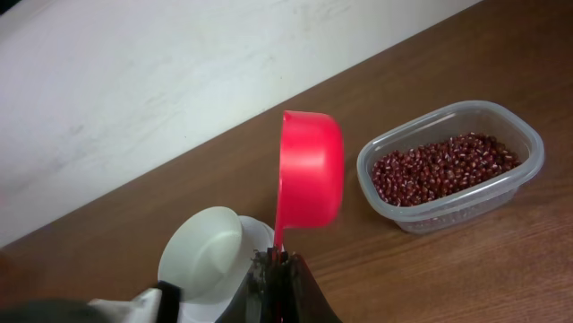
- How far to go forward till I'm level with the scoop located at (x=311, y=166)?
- The scoop located at (x=311, y=166) is 0.4 inches ahead.
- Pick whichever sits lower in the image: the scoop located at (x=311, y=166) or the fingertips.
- In the image, the fingertips appear lower than the scoop located at (x=311, y=166).
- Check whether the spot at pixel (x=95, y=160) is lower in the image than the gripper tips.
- No.
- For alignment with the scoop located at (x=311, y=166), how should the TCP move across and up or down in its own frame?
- 0.3 inches to the right and 1.3 inches up should do it.
